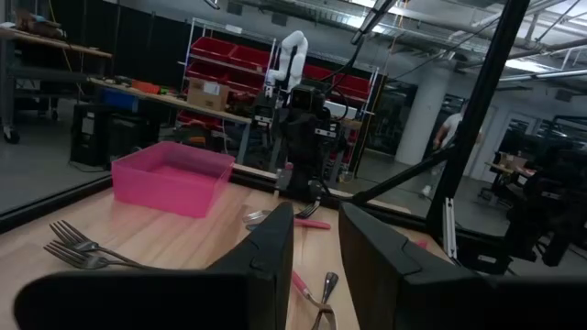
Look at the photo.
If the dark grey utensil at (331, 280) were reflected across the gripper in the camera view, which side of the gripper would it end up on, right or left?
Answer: left
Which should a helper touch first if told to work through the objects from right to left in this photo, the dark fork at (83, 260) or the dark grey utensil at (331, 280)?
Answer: the dark grey utensil
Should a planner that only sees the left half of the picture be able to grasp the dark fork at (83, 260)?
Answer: yes
